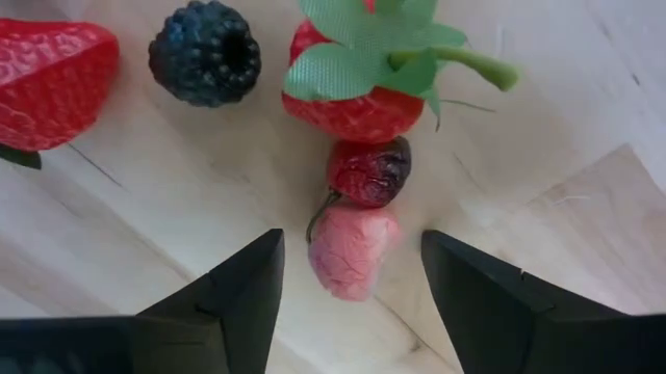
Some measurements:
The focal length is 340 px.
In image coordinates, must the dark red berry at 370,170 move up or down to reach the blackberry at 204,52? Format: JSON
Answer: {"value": "up"}
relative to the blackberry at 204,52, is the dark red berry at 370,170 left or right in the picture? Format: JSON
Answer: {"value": "right"}
